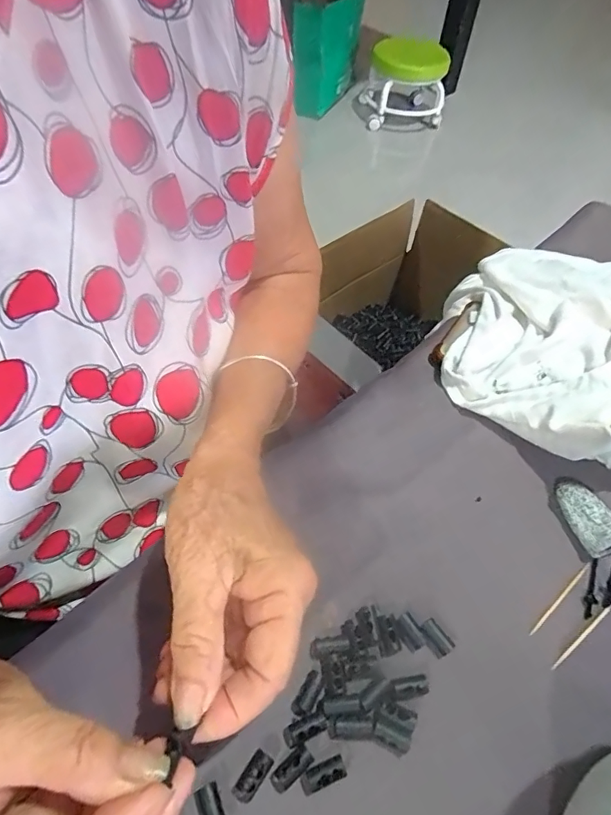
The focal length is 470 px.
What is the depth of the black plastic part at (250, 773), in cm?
21.9
